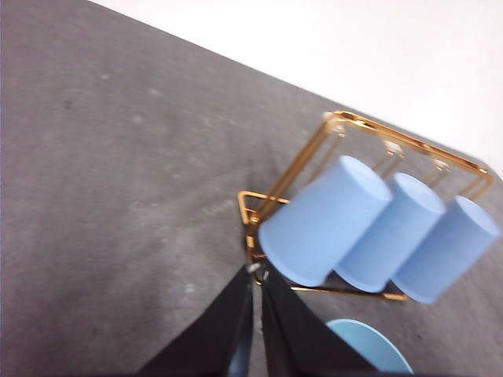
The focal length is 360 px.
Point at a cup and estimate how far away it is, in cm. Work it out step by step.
Location: (324, 222)
Edge pixels: (298, 193), (352, 246)
Span in the image = √((352 − 298)² + (246 − 193)²) = 76 px
Physical span ≈ 6.8 cm
Depth = focal length × physical span / span in the image = 360 × 6.8 / 76 = 32.2 cm
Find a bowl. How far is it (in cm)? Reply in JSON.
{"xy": [369, 349], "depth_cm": 32.6}
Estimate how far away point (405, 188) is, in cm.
33.3
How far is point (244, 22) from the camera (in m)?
0.639
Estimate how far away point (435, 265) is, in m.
0.378
